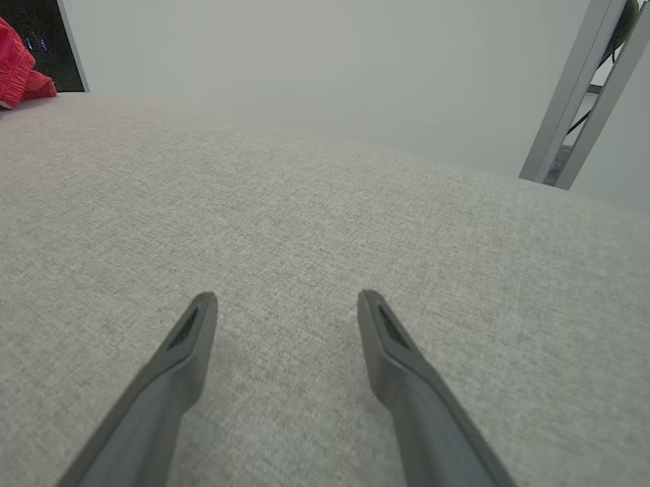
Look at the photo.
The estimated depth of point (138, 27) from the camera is 592 millimetres.
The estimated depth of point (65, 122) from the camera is 287 millimetres.
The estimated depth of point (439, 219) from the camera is 181 millimetres.
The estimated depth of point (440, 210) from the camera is 189 millimetres.
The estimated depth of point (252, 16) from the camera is 503 millimetres.
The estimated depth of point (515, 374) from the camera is 112 millimetres.
